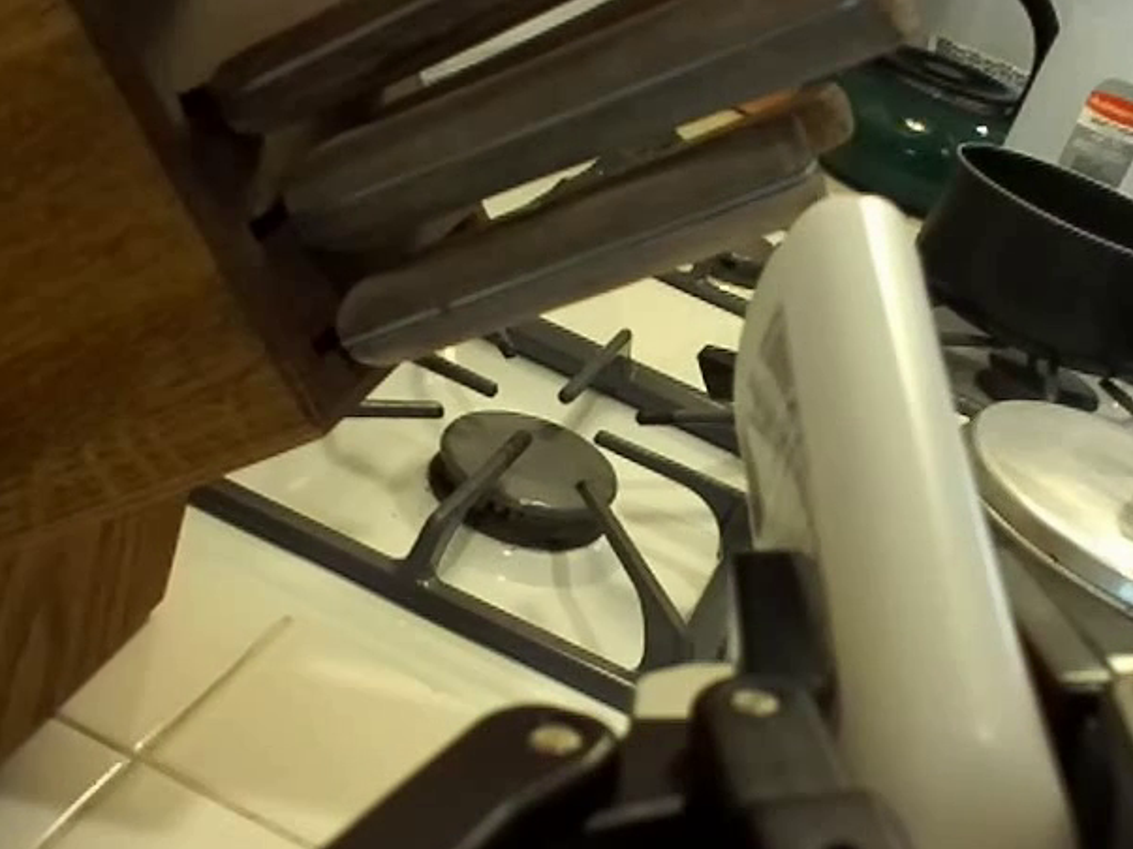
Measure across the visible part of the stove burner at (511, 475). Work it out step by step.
Real size ~ 7.2 cm
Edge pixels: (438, 448), (596, 507)
Size in pixels = sqrt((596 - 438)**2 + (507 - 448)**2) = 169 px
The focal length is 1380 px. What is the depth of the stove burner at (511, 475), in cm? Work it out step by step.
Depth = focal length * real size / size in pixels = 1380 * 7.2 / 169 = 58.8 cm
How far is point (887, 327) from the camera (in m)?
0.171
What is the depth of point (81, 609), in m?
0.363
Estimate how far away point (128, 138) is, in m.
0.242
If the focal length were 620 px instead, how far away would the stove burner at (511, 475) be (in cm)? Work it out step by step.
Depth = focal length * real size / size in pixels = 620 * 7.2 / 169 = 26.4 cm
